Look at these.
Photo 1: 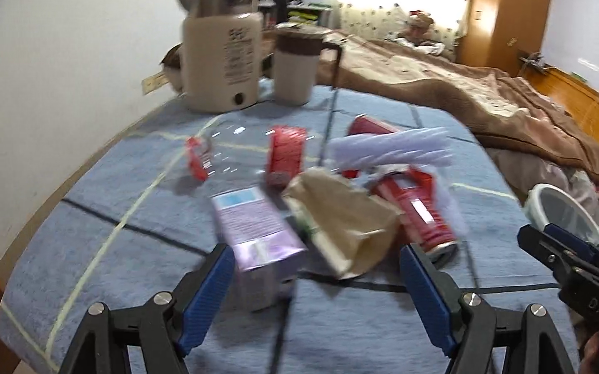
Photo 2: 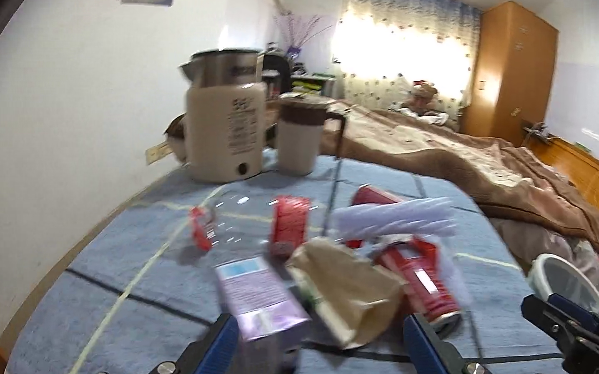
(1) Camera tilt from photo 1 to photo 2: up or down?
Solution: up
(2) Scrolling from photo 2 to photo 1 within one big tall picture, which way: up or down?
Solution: down
